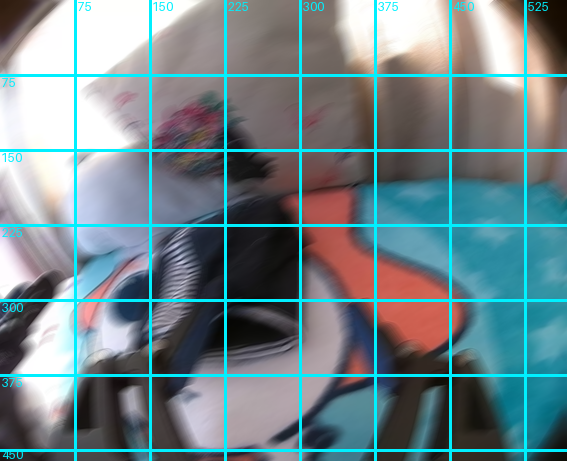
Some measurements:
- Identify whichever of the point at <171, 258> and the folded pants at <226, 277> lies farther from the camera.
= point at <171, 258>
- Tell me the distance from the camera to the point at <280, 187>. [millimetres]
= 300
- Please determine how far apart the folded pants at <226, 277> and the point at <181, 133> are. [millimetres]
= 186
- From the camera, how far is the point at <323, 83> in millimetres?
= 173
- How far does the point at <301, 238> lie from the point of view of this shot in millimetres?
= 202
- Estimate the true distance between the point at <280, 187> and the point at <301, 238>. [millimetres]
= 125
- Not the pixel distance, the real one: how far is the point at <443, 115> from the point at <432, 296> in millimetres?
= 258
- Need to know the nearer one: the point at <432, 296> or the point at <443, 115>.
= point at <432, 296>
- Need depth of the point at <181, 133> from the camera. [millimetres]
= 218
